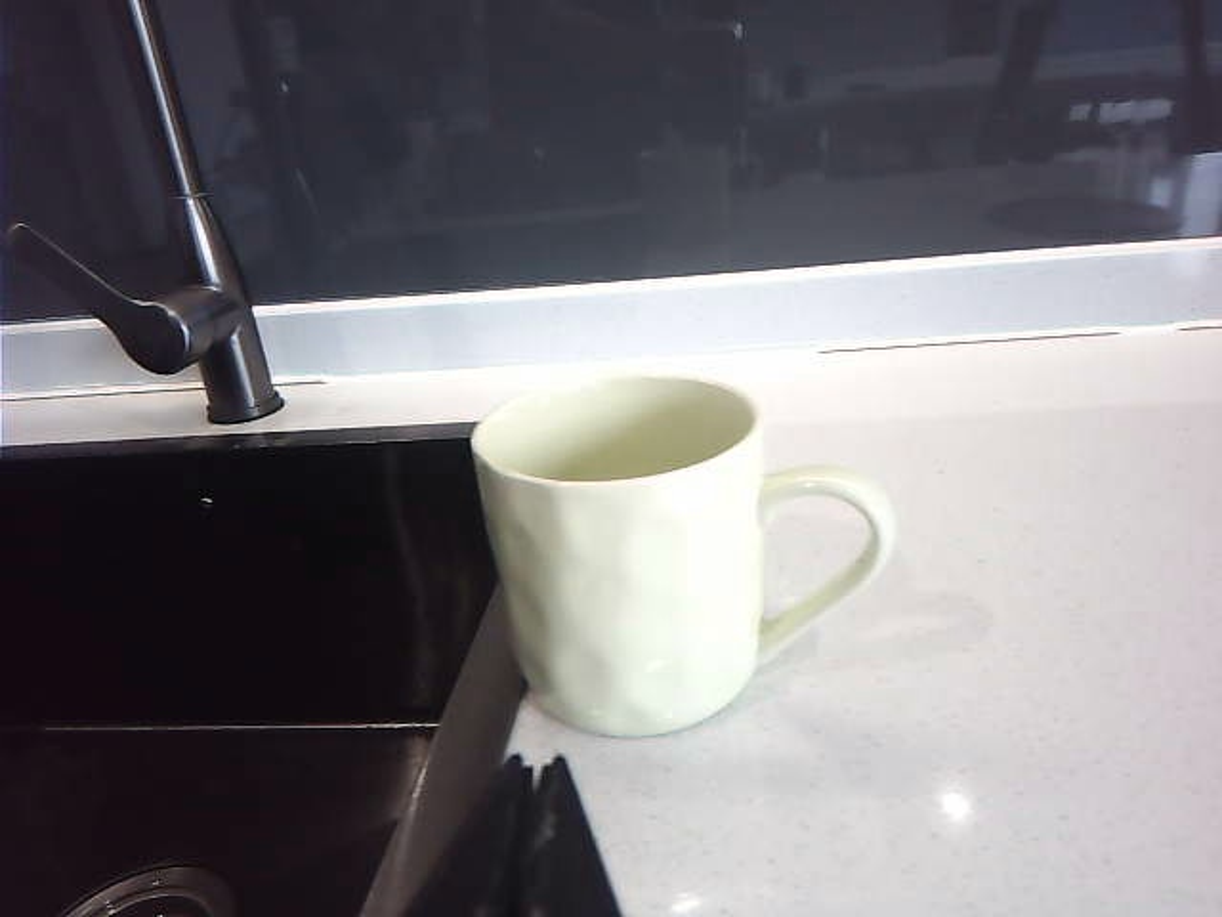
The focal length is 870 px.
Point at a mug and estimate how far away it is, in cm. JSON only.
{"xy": [625, 488], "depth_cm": 22.8}
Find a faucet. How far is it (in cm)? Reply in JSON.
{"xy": [201, 323], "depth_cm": 52.1}
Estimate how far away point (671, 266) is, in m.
0.604
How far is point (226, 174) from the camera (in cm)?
59.9
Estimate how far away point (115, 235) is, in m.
0.623
